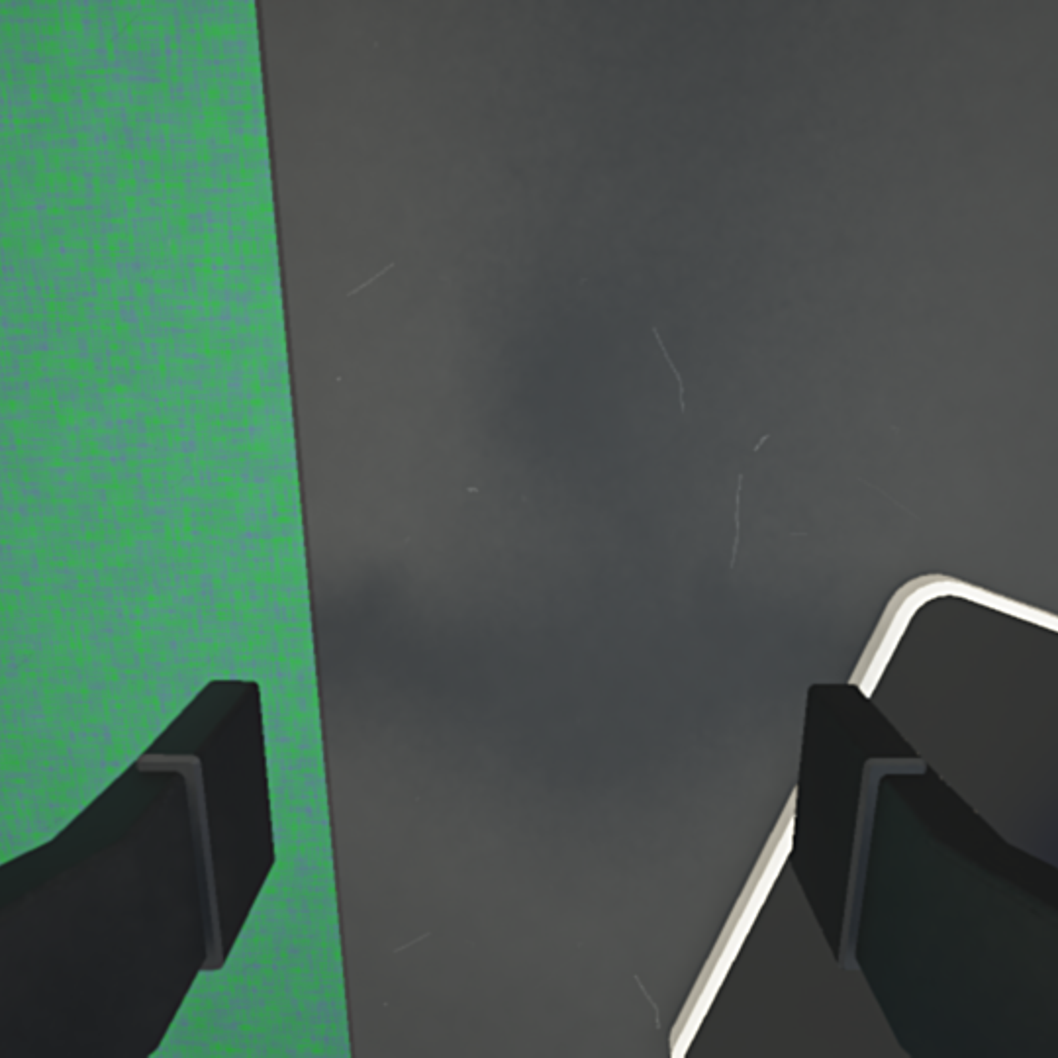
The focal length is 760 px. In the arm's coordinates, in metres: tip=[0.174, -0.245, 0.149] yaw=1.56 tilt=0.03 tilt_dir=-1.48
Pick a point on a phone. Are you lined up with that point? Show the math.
Phone: pixel (1002, 741)
Where the gripper would land: (546, 583)
Error right in the image ≈ 0.100 m
Error up in the image ≈ -0.032 m
Image right, in the arm's axes = (cos(yaw), sin(yaw)) = (cos(1.56), sin(1.56)) = (0.011, 1.000)
Image up, in the arm's axes = (-sin(yaw), cos(yaw)) = (-1.000, 0.011)
Move = error right × image right + error up × image up = 0.100 × (0.011, 1.000) + (-0.032) × (-1.000, 0.011) = (0.033, 0.100) m
Goal = tip + move = (0.174, -0.245) + (0.033, 0.100) = (0.207, -0.145) m
Length of the move = √(0.033² + 0.100²) = 0.105 m
Lined up (within 0.02 m)? 0.105 ≥ 0.02, so no
